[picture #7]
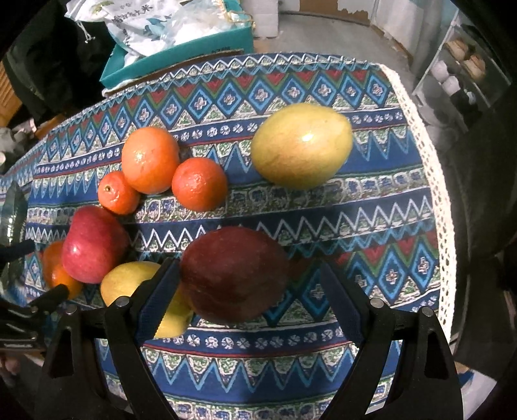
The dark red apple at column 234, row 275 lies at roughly 11 cm from the camera.
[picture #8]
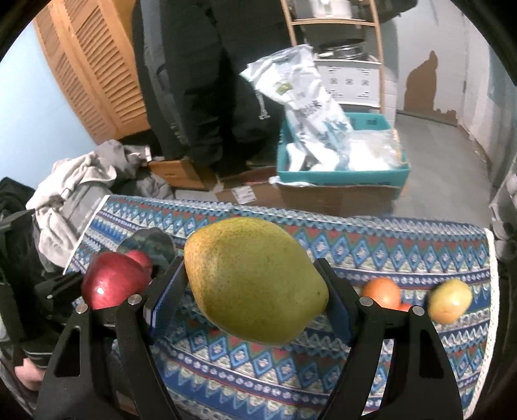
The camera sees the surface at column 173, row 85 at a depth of 46 cm.
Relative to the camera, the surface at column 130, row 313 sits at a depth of 6 cm.
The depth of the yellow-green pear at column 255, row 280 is 8 cm.
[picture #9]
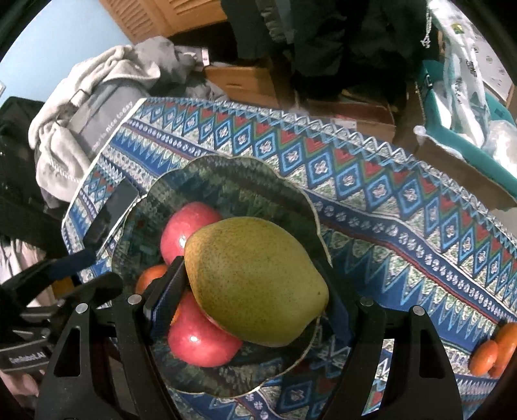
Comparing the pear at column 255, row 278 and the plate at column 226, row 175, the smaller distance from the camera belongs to the pear.
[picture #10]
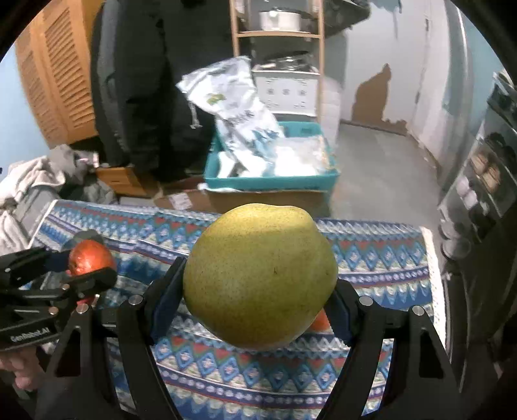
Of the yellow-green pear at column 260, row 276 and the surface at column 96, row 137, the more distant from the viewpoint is the surface at column 96, row 137.
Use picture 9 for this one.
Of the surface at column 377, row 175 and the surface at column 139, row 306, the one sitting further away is the surface at column 377, row 175.
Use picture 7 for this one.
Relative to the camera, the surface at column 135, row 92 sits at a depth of 20 cm.
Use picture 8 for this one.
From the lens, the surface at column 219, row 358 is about 24 cm away.
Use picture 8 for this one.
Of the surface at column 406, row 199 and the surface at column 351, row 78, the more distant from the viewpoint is the surface at column 406, row 199.
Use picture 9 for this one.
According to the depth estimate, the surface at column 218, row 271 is 8 cm from the camera.
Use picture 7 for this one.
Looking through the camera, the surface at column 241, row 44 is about 31 cm away.
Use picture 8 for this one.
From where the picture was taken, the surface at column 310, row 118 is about 44 cm away.
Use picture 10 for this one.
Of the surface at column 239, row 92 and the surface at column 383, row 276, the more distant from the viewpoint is the surface at column 239, row 92.
